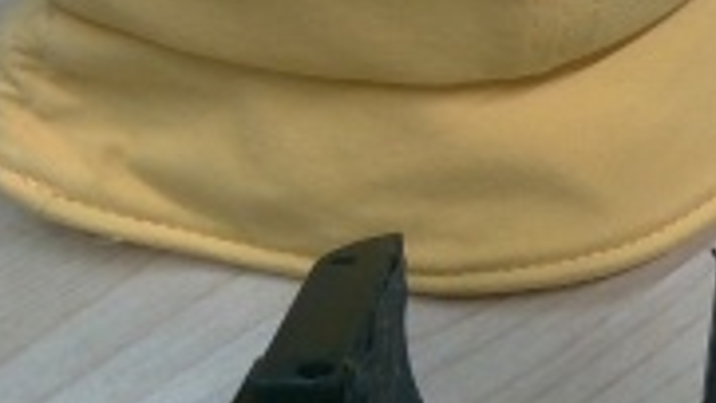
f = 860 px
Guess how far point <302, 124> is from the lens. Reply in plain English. Close to 14.7 centimetres.
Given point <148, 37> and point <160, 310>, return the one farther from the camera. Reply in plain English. Farther: point <160, 310>
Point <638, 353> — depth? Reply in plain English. Maybe 14.7 centimetres.
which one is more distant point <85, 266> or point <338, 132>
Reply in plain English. Point <85, 266> is farther.
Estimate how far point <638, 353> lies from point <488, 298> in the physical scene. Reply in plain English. The distance is about 2.9 centimetres.
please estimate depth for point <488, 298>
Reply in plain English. Estimated at 15.7 centimetres.
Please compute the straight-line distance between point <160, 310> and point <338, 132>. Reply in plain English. Straight line: 5.0 centimetres.
